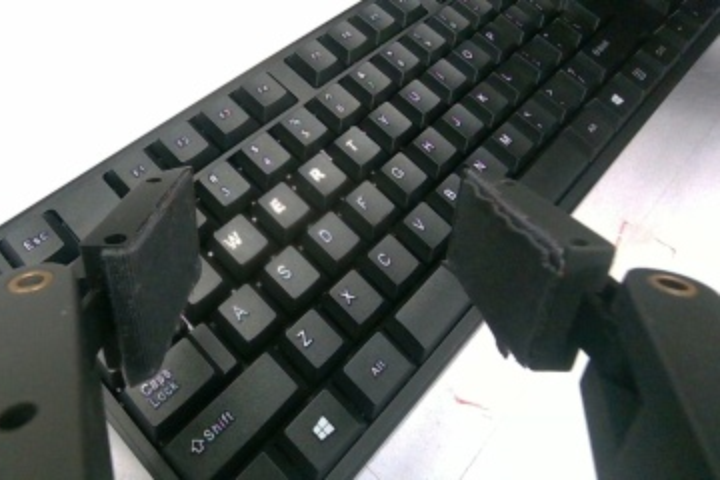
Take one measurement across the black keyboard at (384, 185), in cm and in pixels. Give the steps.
True size ≈ 12.8 cm
Edges: (294, 44), (475, 329)
Apparent size = √((475 − 294)² + (329 − 44)²) = 338 px
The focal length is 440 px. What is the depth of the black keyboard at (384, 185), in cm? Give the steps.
Distance = focal length × true size / apparent size = 440 × 12.8 / 338 = 16.7 cm
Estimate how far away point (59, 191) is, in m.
0.141
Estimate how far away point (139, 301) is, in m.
0.078
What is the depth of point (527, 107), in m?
0.179
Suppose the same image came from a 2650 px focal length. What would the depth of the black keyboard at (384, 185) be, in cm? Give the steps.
Distance = focal length × true size / apparent size = 2650 × 12.8 / 338 = 100.4 cm
